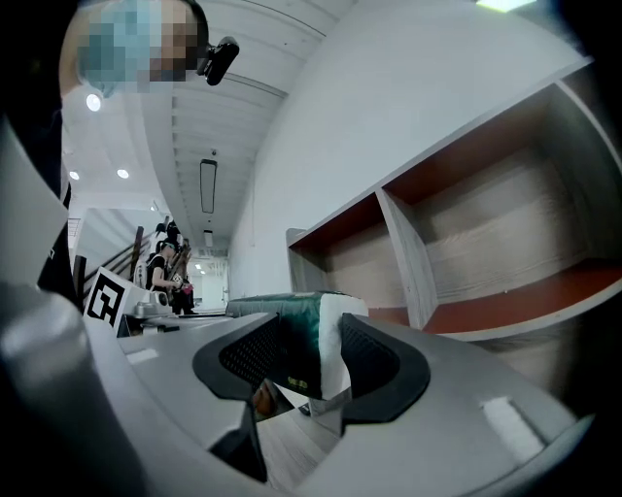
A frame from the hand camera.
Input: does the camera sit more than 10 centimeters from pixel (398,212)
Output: Yes
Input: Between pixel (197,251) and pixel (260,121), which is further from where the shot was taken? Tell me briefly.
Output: Pixel (197,251) is deeper.
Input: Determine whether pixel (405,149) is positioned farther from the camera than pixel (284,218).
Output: No
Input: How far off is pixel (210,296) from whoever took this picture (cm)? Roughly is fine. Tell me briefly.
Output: The camera is 337 centimeters from pixel (210,296).
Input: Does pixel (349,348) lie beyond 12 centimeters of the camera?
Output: No
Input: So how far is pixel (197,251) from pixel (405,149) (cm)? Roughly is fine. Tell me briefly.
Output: I get 489 centimeters.
